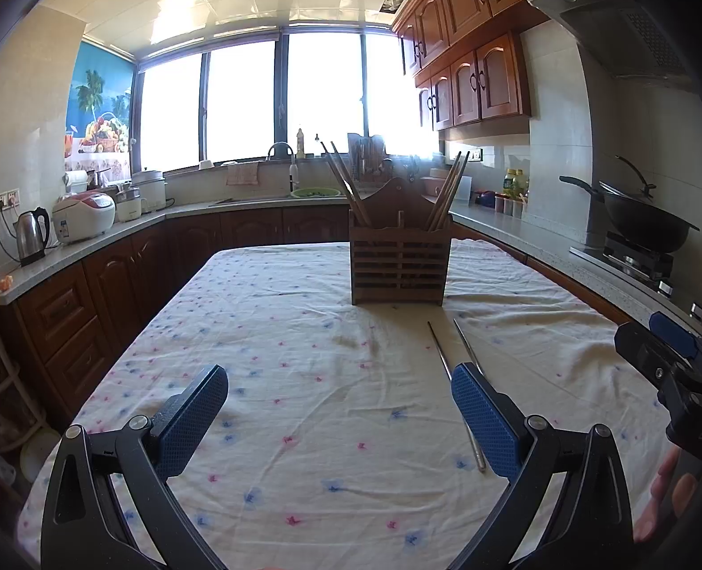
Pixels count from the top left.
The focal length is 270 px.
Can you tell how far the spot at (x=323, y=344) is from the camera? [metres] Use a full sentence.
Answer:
As far as I can tell, the spot at (x=323, y=344) is 0.313 m from the camera.
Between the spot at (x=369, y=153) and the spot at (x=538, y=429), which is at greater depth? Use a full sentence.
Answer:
As for the spot at (x=369, y=153) and the spot at (x=538, y=429), the farther away is the spot at (x=369, y=153).
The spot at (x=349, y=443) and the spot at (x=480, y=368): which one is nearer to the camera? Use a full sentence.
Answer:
From the camera's viewpoint, the closer of the spot at (x=349, y=443) and the spot at (x=480, y=368) is the spot at (x=349, y=443).
